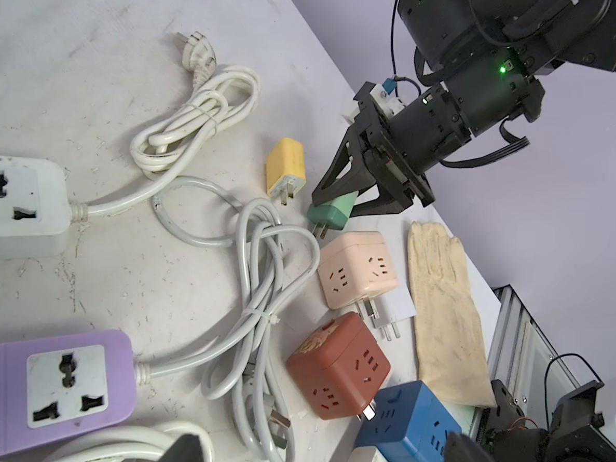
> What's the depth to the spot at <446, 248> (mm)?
514 millimetres.
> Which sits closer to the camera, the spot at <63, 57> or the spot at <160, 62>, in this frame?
That's the spot at <63, 57>.
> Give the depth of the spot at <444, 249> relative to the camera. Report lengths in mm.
It's 509 millimetres away.
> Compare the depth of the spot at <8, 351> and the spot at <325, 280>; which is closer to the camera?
The spot at <8, 351>.
